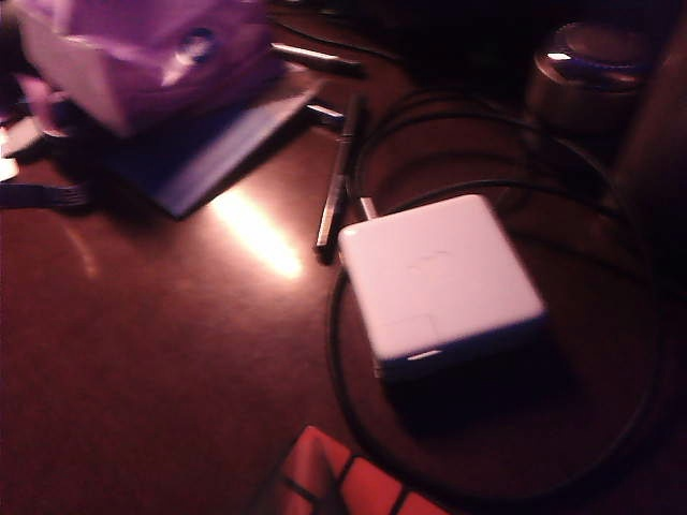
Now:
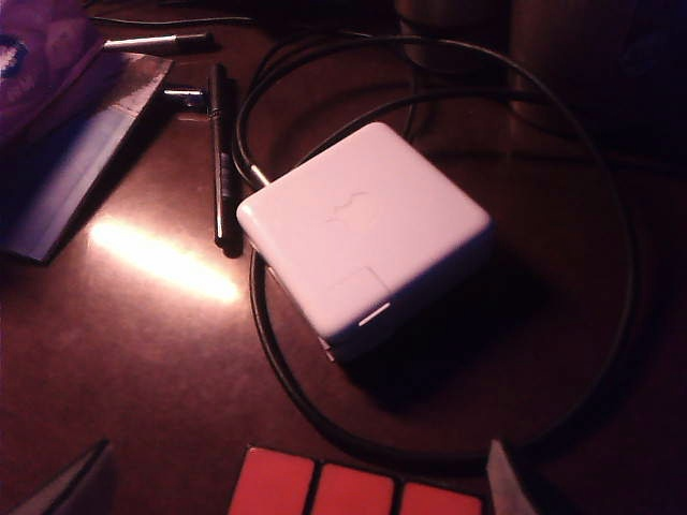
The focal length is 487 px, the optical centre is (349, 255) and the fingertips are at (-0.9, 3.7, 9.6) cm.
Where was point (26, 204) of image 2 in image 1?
[177, 166]
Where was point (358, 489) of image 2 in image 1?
[376, 482]
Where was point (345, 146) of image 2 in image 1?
[443, 207]
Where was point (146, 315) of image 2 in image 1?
[244, 288]
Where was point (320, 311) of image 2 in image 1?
[380, 338]
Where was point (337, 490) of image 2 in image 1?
[362, 478]
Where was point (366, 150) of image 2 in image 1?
[459, 217]
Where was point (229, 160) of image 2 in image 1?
[343, 181]
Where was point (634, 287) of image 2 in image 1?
[645, 403]
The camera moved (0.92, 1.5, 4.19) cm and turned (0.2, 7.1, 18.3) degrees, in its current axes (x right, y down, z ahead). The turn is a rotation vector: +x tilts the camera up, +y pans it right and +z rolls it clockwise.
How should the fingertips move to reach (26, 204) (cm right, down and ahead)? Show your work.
In image 1: (177, 166)
Lens distortion: small
Corrected for the turn = (177, 166) rotated by (-0.2, -7.1, -18.3) degrees = (86, 234)
Disparity in x = 86 - 26 = 60 px
Pixels from centre = 86 - 349 = -263 px
Depth = (focal length × move right - pixels from centre × move ahead) / disparity = (487 × 0.92 - (-263) × 4.19) / 60 = (448.04 - (-1101.97)) / 60 = 1550.01 / 60 = 25.8 cm
Right of the camera = (x - centre x) × depth / focal length = (26 - 349) × 25.8 / 487 = -17.1 cm
Down from the camera = (y - centre y) × depth / focal length = (204 - 255) × 25.8 / 487 = -2.7 cm
Offset = (right, down, depth) - fingertips = (-17.1, -2.7, 25.8) - (-0.9, 3.7, 9.6) = (-16.2, -6.4, 16.2) cm
Between the fingers? no
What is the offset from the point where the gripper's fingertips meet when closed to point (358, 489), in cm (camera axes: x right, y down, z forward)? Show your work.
In image 1: (376, 482)
Lens distortion: small
Corrected for the turn = (376, 482) rotated by (-0.2, -7.1, -18.3) degrees = (386, 472)
Disparity in x = 386 - 358 = 28 px
Pixels from centre = 386 - 349 = 37 px
Depth = (focal length × move right - pixels from centre × move ahead) / disparity = (487 × 0.92 - 37 × 4.19) / 28 = (448.04 - 155.03) / 28 = 293.01 / 28 = 10.5 cm
Right of the camera = (x - centre x) × depth / focal length = (358 - 349) × 10.5 / 487 = 0.2 cm
Down from the camera = (y - centre y) × depth / focal length = (489 - 255) × 10.5 / 487 = 5.0 cm
Offset = (right, down, depth) - fingertips = (0.2, 5.0, 10.5) - (-0.9, 3.7, 9.6) = (1.1, 1.3, 0.9) cm
Between the fingers? maybe
